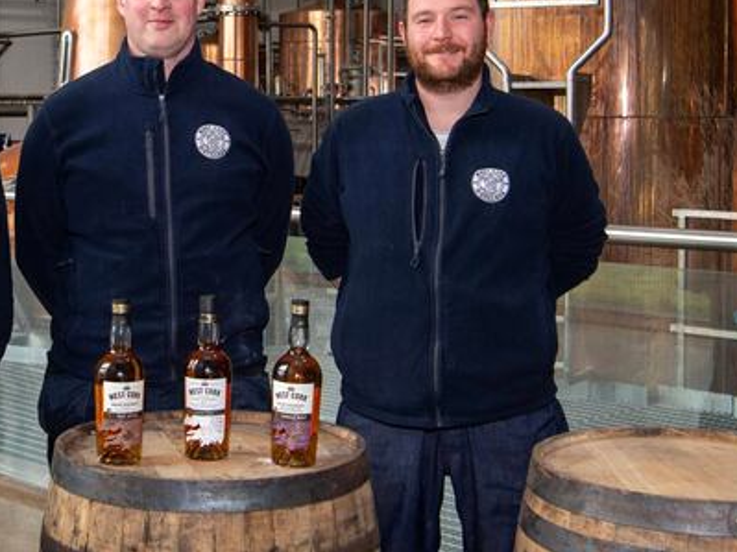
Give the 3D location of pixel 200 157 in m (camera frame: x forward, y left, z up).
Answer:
(2.38, 0.28, 0.20)

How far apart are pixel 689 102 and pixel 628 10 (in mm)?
510

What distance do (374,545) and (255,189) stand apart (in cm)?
80

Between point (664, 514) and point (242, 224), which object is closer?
point (664, 514)

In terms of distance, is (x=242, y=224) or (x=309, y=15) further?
(x=309, y=15)

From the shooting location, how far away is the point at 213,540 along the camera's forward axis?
1.73 m

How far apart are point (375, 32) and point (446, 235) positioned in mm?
13881

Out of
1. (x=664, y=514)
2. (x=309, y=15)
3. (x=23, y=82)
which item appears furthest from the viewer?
(x=23, y=82)

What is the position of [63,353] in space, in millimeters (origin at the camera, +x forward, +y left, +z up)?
(2428, 530, -136)

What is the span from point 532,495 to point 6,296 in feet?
3.54

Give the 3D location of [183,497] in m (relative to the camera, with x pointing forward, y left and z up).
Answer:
(1.74, 0.23, -0.27)

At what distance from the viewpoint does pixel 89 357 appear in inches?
93.8

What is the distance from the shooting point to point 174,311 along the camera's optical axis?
2.35 m

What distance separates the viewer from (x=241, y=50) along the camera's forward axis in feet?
38.1

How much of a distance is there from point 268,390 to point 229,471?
0.70 meters

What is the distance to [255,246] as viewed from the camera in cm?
249

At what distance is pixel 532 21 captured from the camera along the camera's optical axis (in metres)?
6.53

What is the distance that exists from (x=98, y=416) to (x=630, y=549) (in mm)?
732

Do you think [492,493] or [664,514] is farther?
[492,493]

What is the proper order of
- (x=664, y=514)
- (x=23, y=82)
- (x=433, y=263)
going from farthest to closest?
(x=23, y=82) → (x=433, y=263) → (x=664, y=514)

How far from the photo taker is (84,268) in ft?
7.80

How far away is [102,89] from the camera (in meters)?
2.41

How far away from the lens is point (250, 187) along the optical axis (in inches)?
96.1
